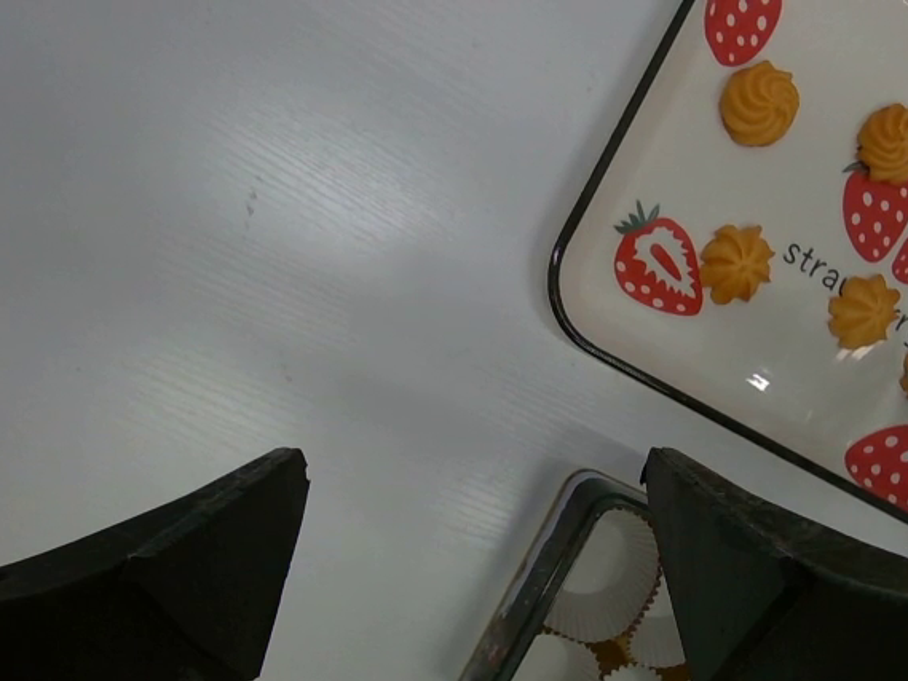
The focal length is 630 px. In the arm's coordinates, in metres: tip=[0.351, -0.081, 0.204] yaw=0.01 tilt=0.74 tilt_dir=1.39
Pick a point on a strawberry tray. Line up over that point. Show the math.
Strawberry tray: at (758, 366)
Where the gripper would land: (430, 364)
Error right in the image ≈ 0.190 m
Error up in the image ≈ -0.006 m
Image right, in the arm's axes = (cos(yaw), sin(yaw)) = (cos(0.01), sin(0.01)) = (1.000, 0.010)
Image up, in the arm's axes = (-sin(yaw), cos(yaw)) = (-0.010, 1.000)
Move = error right × image right + error up × image up = 0.190 × (1.000, 0.010) + (-0.006) × (-0.010, 1.000) = (0.190, -0.004) m
Goal = tip + move = (0.351, -0.081) + (0.190, -0.004) = (0.541, -0.085) m
Length of the move = √(0.190² + (-0.004)²) = 0.190 m
Already lined up (within 0.02 m)? 0.190 ≥ 0.02, so no
